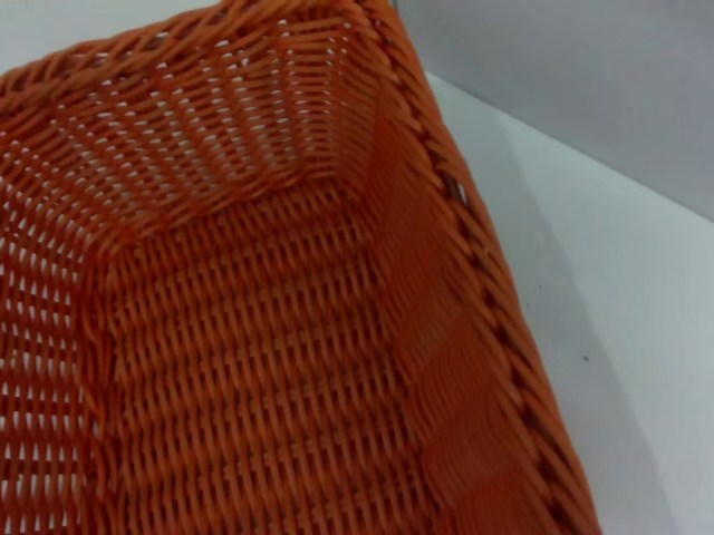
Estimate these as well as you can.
The distance of the orange basket at (247, 336) from pixel (288, 95) is about 4.2 inches.
Pixel (534, 180) lies at roughly 12.6 inches from the camera.
Looking through the camera, pixel (624, 416) is about 10.7 inches away.
Between pixel (295, 320) and pixel (624, 416), the distance is 5.6 inches.
From the viewpoint of this photo, the orange basket at (247, 336) is 11.9 inches away.
Of pixel (288, 95) and pixel (587, 26), the more distant from the viewpoint is pixel (288, 95).
